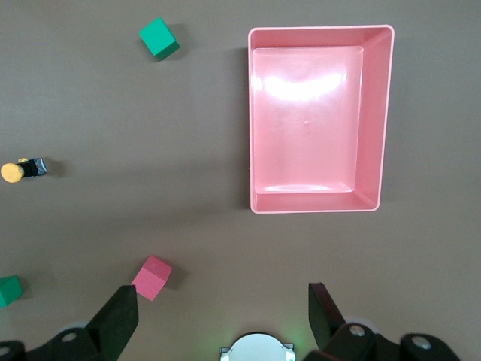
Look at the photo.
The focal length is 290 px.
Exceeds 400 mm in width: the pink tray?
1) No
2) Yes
1
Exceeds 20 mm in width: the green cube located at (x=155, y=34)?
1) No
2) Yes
2
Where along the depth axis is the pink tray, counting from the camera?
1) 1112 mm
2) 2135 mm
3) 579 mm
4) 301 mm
3
